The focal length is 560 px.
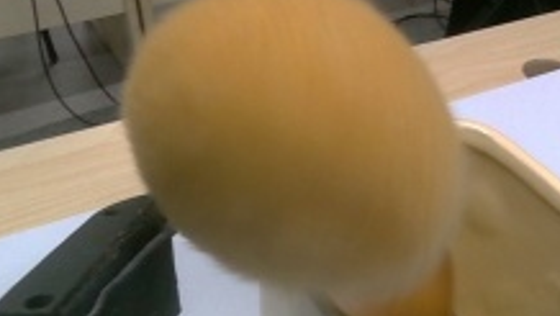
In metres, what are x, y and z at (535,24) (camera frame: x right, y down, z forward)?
(0.238, -0.125, 0.506)

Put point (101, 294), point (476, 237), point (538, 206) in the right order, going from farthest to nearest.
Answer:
point (476, 237)
point (538, 206)
point (101, 294)

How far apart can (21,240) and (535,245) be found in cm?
23.0

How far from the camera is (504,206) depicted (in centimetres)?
16.7

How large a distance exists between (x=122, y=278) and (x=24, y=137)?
57.12 inches

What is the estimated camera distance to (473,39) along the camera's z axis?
48.0 cm

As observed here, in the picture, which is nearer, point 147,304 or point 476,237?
point 147,304

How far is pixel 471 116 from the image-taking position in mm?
359

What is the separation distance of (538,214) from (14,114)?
150.7 centimetres

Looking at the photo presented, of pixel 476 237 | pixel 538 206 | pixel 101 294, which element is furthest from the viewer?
pixel 476 237

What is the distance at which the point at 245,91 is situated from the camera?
0.251ft

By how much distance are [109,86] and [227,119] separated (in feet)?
5.114

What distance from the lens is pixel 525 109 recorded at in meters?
0.367

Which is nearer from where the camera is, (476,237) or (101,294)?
(101,294)

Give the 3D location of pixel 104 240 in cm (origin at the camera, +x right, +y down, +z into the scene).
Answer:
(-2.5, 1.2, 8.2)

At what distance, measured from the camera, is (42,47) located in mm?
1545

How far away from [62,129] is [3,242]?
3.986 ft

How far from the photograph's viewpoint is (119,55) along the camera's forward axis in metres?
1.566

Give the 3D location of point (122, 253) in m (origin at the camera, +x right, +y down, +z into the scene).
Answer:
(-0.022, 0.013, 0.079)

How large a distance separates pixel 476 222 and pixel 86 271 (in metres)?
0.140

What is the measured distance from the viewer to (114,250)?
0.078 meters

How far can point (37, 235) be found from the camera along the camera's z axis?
27.8cm
